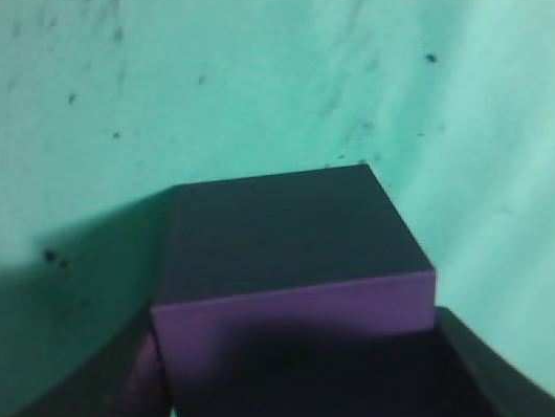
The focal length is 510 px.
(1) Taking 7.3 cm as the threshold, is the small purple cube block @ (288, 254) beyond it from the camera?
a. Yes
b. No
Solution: a
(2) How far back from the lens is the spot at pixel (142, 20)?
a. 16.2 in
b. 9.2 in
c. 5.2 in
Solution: c
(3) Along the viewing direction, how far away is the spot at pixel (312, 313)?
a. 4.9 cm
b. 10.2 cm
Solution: b
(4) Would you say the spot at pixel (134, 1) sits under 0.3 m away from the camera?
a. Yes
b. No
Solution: a
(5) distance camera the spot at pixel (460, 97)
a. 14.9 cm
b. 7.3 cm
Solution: a
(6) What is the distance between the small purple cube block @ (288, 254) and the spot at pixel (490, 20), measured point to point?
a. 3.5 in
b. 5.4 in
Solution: a
